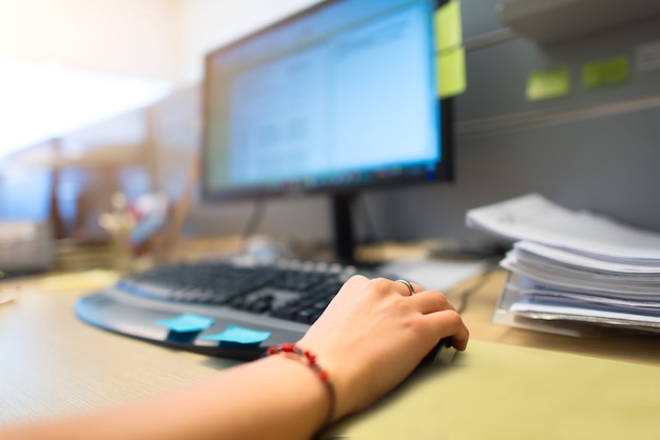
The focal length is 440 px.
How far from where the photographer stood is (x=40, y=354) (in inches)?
18.7

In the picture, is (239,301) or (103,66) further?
(103,66)

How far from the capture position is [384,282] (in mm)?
399

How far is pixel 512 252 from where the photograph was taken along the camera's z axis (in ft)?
1.59

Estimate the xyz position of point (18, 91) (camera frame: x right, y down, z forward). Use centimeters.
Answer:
(-105, -43, 149)

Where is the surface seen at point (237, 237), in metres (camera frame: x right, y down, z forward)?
(-0.28, 0.05, 1.37)

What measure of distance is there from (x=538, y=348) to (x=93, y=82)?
2.51 metres

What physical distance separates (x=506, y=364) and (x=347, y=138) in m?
0.52

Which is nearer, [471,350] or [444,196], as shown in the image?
[471,350]

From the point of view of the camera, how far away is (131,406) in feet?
0.86

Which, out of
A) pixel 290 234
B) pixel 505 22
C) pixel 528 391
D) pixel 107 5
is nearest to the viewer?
pixel 528 391

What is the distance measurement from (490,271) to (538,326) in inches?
11.9

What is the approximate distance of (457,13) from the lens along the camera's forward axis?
2.24 ft

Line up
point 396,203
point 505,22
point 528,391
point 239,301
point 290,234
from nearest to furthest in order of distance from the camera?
point 528,391
point 239,301
point 505,22
point 396,203
point 290,234

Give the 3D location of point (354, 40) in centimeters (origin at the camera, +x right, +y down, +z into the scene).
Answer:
(4, -32, 79)

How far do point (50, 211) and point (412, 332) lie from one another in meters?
1.23

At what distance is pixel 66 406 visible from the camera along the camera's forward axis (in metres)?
0.34

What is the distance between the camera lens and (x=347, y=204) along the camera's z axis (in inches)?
35.3

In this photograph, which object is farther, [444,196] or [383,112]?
[444,196]

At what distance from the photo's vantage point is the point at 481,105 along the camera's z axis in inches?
33.0

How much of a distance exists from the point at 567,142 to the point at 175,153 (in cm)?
120

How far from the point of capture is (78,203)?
4.27ft

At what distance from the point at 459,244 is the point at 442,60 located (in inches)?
15.1
